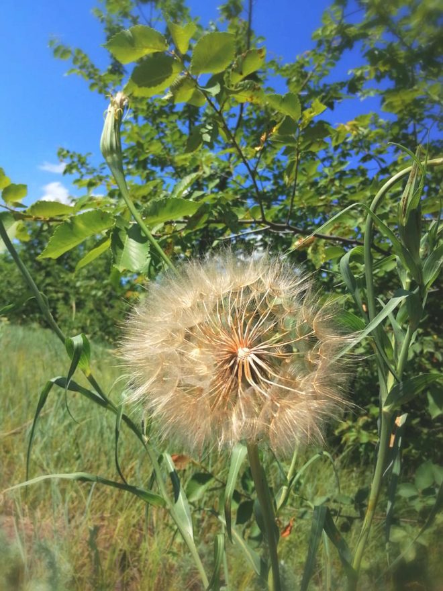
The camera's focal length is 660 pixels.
When you look at this picture and think about how far things are from the camera, which would you say is nearer, the point at (x=391, y=2) or the feathery pappus seed?
the point at (x=391, y=2)
Range to the green leaf near (x=97, y=479)?
27.2cm
How far is the point at (x=231, y=308) from me, looking through this camera?
29.4cm
How far does the green leaf near (x=97, y=479) sit from the feathery pappus seed near (x=235, y=355)?
7.7cm
What's the depth of the point at (x=263, y=312) in this frame?
29.6cm
